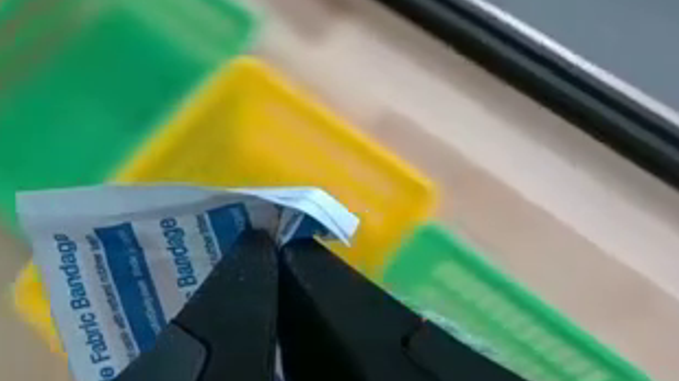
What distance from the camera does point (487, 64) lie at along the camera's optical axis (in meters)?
0.416

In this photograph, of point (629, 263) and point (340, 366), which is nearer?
point (340, 366)

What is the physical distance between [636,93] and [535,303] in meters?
0.164

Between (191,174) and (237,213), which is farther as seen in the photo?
(191,174)

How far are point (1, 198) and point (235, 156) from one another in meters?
0.120

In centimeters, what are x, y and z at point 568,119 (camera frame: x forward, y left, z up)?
(41.0, -12.2, 3.9)

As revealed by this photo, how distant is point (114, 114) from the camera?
1.225 feet

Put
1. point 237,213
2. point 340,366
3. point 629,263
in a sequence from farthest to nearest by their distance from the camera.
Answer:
point 629,263, point 237,213, point 340,366

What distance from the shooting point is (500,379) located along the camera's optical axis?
0.219ft

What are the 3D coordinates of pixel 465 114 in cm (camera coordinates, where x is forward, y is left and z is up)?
(40.5, -6.7, 4.2)

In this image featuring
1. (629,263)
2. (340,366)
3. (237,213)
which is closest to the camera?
(340,366)

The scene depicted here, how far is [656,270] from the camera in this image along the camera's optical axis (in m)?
0.382

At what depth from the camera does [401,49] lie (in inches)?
16.44

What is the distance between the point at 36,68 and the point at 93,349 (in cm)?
29.5

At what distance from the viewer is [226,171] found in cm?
36.8

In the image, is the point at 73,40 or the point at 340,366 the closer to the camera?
the point at 340,366

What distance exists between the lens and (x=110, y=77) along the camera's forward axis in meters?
0.382

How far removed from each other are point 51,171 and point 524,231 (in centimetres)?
24.5

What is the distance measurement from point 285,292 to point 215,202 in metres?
0.032

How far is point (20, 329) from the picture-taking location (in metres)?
0.325

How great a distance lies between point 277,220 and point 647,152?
0.334 m

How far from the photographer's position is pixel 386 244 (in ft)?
1.121

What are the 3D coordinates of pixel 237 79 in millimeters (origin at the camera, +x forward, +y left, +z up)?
(336, 49, 53)
